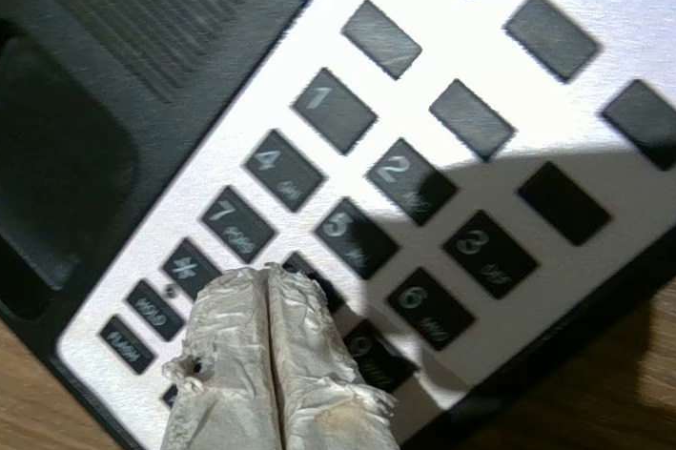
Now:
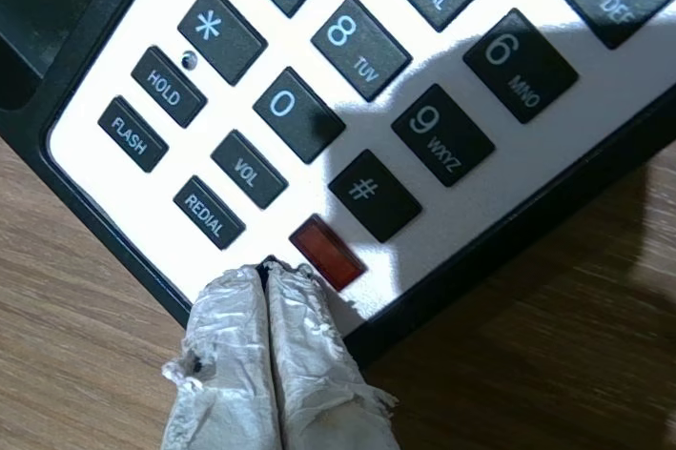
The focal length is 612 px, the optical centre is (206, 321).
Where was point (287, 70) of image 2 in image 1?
hidden
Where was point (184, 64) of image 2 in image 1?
[167, 294]
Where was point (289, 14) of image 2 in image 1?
[248, 261]
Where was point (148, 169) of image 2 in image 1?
[140, 372]
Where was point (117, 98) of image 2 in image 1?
[115, 316]
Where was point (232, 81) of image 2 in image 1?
hidden
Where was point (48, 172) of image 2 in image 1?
[57, 372]
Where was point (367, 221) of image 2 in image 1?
hidden
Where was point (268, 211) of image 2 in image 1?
hidden
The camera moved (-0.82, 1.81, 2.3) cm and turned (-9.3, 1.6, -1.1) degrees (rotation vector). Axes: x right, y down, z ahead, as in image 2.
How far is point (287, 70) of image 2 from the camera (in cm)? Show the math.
In image 1: hidden, so can't triangulate
Depth: about 10.4 cm
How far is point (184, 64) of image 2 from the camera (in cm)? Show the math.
In image 1: (167, 294)
Lens distortion: small
With the camera's turn undone = (167, 294) rotated by (9.3, -1.6, 1.1) degrees = (150, 192)
Disparity in y = 192 - 64 = 128 px
Pixels from centre = 192 - 321 = -129 px
Depth = (focal length * move down - pixels from centre * move ahead) / disparity = (612 * 1.81 - (-129) * 2.3) / 128 = (1107.72 - (-296.7)) / 128 = 1404.42 / 128 = 11.0 cm
